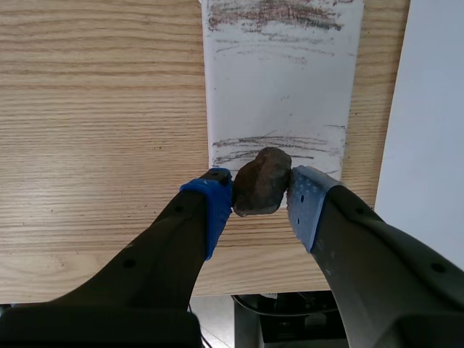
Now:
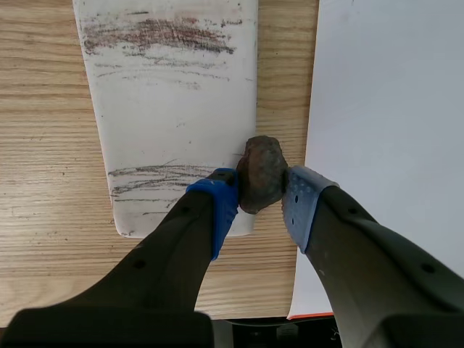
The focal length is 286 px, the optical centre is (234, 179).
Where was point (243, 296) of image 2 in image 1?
[286, 273]
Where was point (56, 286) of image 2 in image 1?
hidden
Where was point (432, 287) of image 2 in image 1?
on the gripper
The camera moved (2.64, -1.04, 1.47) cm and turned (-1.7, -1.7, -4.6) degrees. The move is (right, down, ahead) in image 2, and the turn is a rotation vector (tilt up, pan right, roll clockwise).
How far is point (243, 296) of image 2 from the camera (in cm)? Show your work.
Same point in image 1: (286, 273)
Lens distortion: small
Without the rotation = (286, 273) rotated by (1.7, 1.7, 4.6) degrees = (287, 268)
Parallax in x = 287 - 243 = 44 px
Pixels from centre = 287 - 234 = 53 px
Depth = (focal length * move right - pixels from centre * move ahead) / parallax = (286 * 2.64 - 53 * 1.47) / 44 = (755.04 - 77.91) / 44 = 677.13 / 44 = 15.4 cm
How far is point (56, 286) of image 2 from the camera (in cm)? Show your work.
Same point in image 1: hidden, so can't triangulate
Depth: about 15.1 cm
